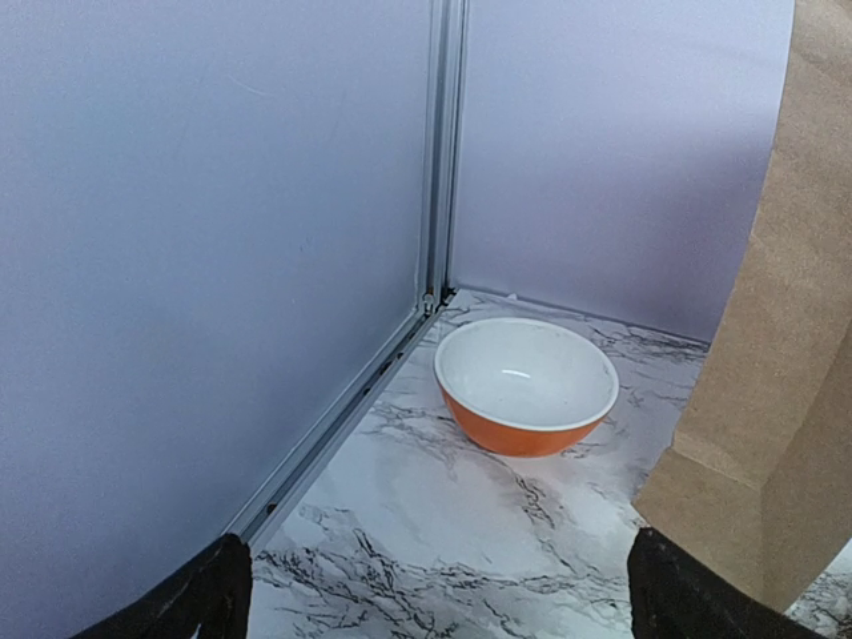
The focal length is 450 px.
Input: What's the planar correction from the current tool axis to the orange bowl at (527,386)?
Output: Shift 2.6 in to the right and 3.2 in down.
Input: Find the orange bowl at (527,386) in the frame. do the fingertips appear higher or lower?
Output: In the frame, the fingertips appear lower than the orange bowl at (527,386).
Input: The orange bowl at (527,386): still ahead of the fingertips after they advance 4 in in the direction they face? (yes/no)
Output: Yes
